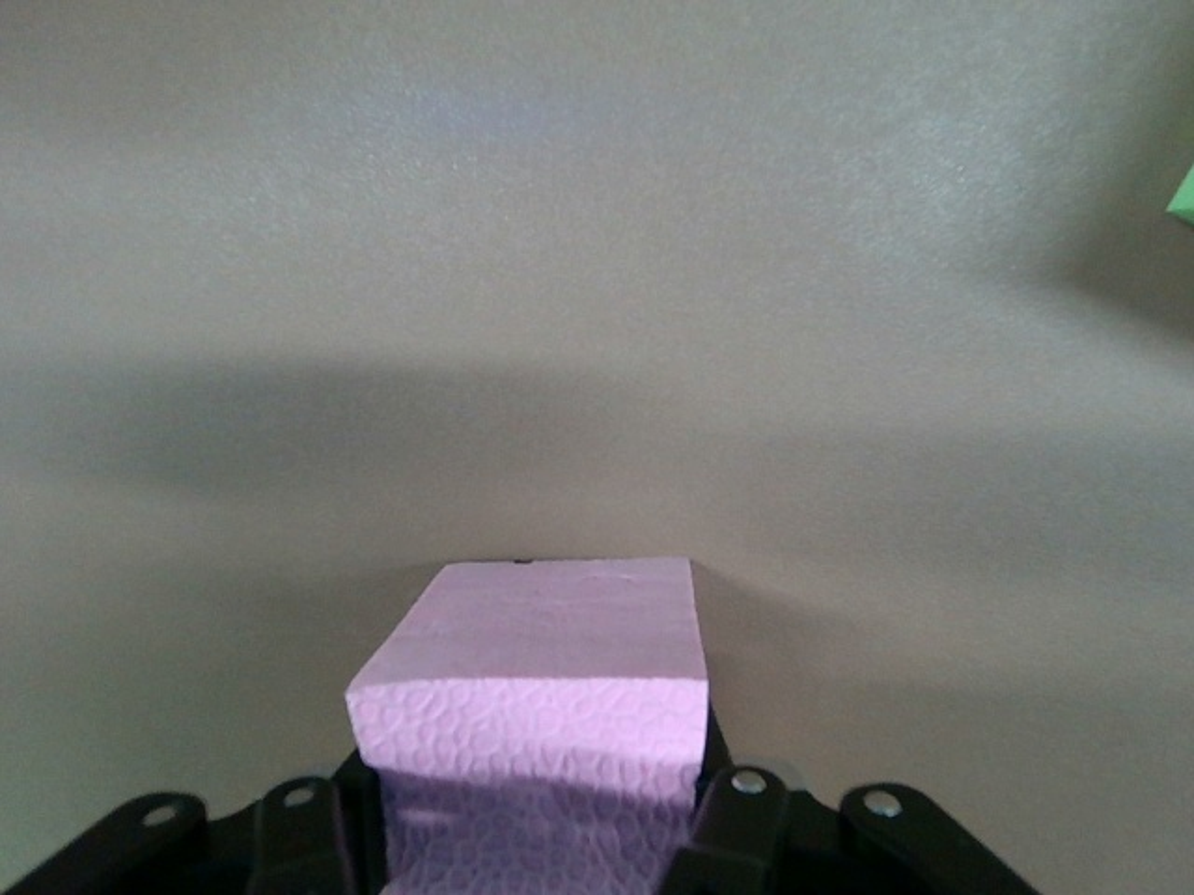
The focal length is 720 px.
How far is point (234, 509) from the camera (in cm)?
18.6
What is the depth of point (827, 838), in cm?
10.6
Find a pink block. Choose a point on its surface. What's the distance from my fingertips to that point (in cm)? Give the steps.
Where the fingertips would meet: pixel (553, 713), depth ≈ 16.4 cm
Pink block: pixel (528, 709), depth ≈ 11.6 cm
Ahead = object depth - fingertip depth = 11.6 - 16.4 = -4.8 cm
Right of the fingertips ≈ -0.1 cm
Down from the fingertips ≈ -1.8 cm
Total distance = √(ahead² + right² + down²) = √((-4.8)² + (-0.1)² + (-1.8)²) = 5.1 cm
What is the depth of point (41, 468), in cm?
19.0
